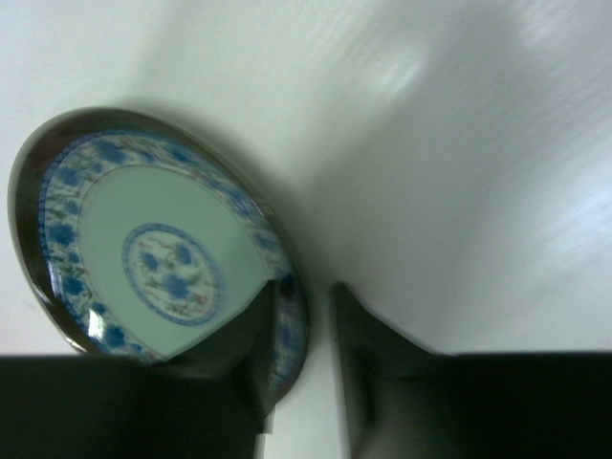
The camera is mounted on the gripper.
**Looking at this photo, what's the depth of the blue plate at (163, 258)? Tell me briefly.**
Roughly 155 mm.

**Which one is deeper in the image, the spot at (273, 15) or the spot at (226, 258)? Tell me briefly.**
I'd go with the spot at (226, 258).

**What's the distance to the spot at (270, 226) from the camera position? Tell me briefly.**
137 mm from the camera.

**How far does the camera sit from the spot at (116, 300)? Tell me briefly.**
It's about 174 mm away.

